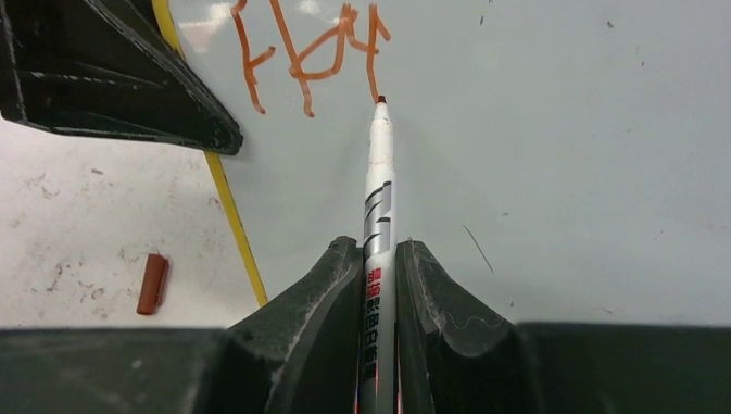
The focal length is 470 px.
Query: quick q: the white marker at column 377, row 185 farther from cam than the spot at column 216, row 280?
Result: No
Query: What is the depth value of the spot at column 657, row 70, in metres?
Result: 0.164 metres.
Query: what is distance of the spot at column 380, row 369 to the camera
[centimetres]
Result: The camera is 11.0 centimetres from the spot at column 380, row 369.
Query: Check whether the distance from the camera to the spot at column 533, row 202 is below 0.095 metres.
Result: No
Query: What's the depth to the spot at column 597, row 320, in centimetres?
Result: Depth: 24.1 centimetres.
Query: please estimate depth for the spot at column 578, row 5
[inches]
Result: Looks like 6.1 inches.
